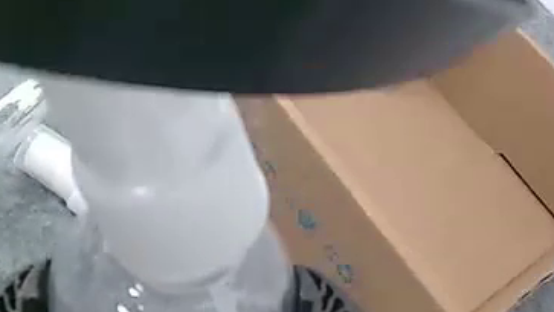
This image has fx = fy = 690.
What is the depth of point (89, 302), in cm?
11.1
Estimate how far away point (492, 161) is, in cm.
34.5
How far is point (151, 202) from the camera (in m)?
0.084
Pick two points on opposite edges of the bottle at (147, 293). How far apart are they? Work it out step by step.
Physical size ≈ 4.1 cm
Edge pixels: (49, 296), (290, 289)
Size in pixels = sqrt((290 - 49)^2 + (296 - 289)^2) = 241 px
